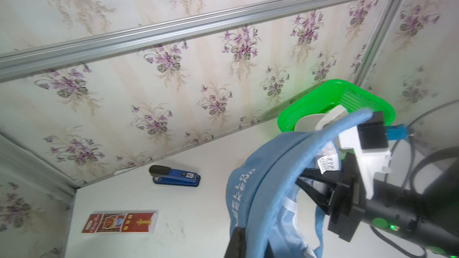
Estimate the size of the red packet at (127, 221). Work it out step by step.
Real size ≈ 19.8 cm
Edge pixels: (86, 222), (155, 221)
Size in pixels = √((155 - 86)² + (222 - 221)²) = 69 px
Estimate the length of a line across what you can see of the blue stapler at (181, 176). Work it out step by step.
Real size ≈ 15.0 cm
Edge pixels: (150, 173), (200, 179)
Size in pixels = √((200 - 150)² + (179 - 173)²) = 50 px
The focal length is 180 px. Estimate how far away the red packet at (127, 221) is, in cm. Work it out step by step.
Distance from the camera = focal length × real size / size in pixels = 180 × 19.8 / 69 = 51.7 cm
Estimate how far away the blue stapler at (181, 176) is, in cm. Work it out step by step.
Distance from the camera = focal length × real size / size in pixels = 180 × 15.0 / 50 = 54.0 cm
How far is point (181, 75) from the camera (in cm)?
53.2
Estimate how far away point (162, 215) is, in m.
0.529
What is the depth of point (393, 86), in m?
0.741
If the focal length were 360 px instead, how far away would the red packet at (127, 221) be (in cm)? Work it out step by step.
Distance from the camera = focal length × real size / size in pixels = 360 × 19.8 / 69 = 103.3 cm
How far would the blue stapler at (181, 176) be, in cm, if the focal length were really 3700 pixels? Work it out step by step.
Distance from the camera = focal length × real size / size in pixels = 3700 × 15.0 / 50 = 1110.0 cm
